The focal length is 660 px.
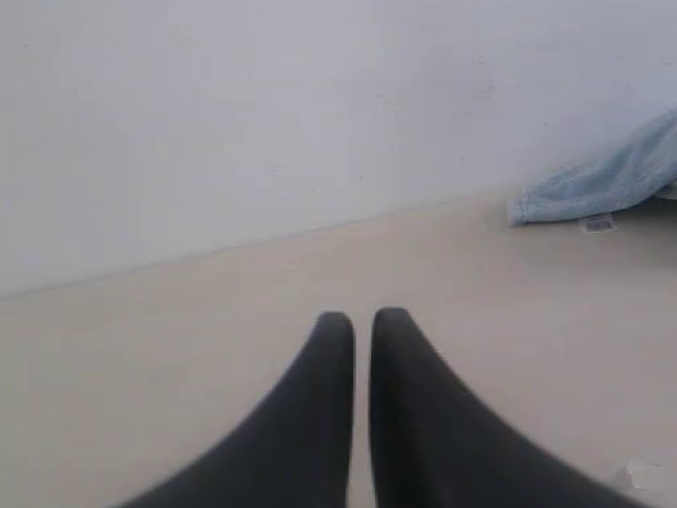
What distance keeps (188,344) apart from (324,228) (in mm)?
213

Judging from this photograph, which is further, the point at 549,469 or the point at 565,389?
the point at 565,389

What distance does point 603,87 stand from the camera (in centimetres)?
68.3

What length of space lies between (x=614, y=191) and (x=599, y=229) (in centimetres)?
4.1

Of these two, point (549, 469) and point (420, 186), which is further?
point (420, 186)

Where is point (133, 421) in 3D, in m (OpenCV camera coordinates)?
(-0.139, 0.113, 0.470)

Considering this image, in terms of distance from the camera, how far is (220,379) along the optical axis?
1.628 feet

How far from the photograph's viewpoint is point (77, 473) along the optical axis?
0.434 m

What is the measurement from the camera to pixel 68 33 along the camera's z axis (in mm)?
577

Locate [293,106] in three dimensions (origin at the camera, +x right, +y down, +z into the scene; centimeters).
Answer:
(-4.4, -14.3, 63.8)

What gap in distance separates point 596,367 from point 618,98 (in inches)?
14.53

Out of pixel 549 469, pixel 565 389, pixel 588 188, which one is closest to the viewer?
pixel 549 469

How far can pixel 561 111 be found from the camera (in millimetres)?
688

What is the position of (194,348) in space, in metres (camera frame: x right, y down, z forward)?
(-0.114, 0.074, 0.539)

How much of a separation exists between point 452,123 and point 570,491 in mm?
638

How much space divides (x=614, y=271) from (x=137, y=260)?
452mm

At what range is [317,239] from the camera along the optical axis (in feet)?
2.244

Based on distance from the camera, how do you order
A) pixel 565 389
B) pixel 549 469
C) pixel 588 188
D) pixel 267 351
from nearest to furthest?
1. pixel 549 469
2. pixel 565 389
3. pixel 267 351
4. pixel 588 188

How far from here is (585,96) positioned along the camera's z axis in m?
0.685

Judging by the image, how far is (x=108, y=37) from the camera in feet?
1.914

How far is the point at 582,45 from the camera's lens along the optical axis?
25.90 inches
